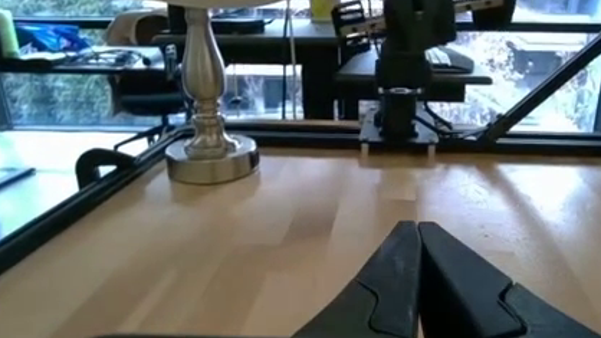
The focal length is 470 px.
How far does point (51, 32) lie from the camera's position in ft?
8.118

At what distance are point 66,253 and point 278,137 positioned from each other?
385 millimetres

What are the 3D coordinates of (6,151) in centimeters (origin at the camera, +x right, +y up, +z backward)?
(-217.0, 13.0, -376.1)

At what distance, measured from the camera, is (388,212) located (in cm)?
54.4

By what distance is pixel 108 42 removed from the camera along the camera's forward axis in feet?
8.469

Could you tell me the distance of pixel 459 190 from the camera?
0.593 meters

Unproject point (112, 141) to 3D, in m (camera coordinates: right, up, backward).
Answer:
(-1.369, 0.203, -3.641)

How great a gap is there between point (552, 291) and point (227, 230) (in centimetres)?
33.1

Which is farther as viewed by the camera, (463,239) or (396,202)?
(396,202)

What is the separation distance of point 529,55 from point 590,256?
121.57 inches

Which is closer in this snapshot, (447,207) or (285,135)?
(447,207)

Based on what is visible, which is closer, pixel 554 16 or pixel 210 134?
pixel 210 134

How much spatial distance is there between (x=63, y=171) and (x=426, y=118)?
312.5 centimetres

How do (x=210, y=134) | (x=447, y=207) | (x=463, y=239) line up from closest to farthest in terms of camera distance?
(x=463, y=239)
(x=447, y=207)
(x=210, y=134)

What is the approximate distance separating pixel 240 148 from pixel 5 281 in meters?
0.321

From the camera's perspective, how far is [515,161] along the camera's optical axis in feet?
2.244

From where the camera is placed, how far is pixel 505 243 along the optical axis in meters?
0.461

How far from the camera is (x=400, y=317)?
0.062 meters

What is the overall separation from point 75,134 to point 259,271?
150.56 inches

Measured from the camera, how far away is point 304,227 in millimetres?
520

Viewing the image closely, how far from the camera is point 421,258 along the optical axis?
84 mm

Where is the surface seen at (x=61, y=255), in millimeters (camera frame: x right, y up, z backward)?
(-232, -85, -491)

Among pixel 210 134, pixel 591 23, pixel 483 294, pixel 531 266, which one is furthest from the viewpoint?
pixel 591 23
